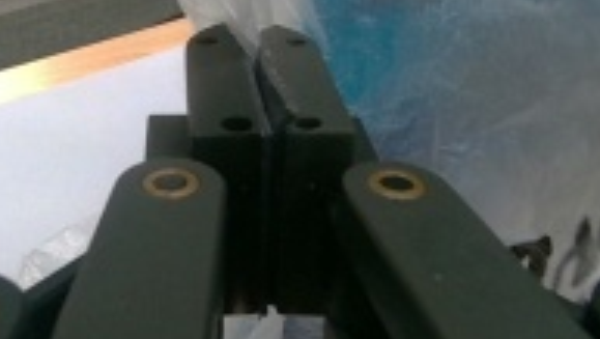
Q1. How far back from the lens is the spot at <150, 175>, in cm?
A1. approximately 7.7cm

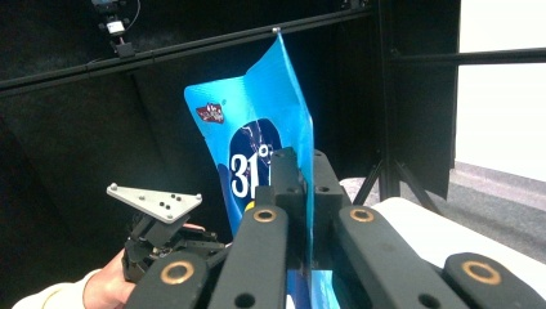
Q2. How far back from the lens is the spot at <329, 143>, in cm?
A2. approximately 139.8cm

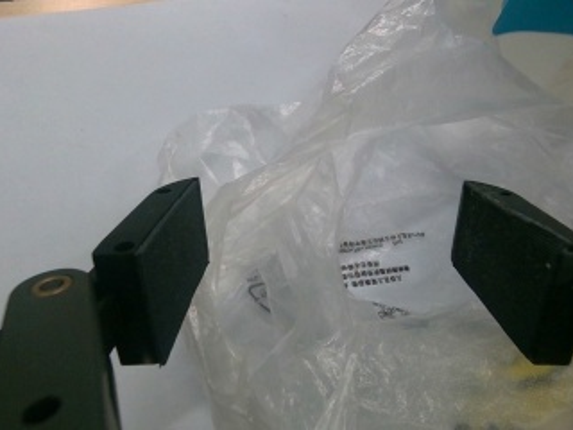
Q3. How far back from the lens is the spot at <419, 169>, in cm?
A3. approximately 25.6cm

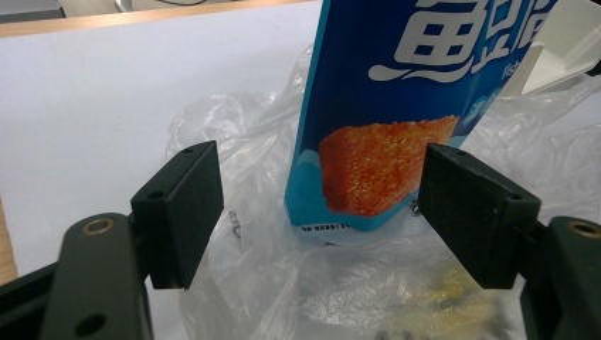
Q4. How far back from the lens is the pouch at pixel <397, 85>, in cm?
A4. approximately 12.7cm

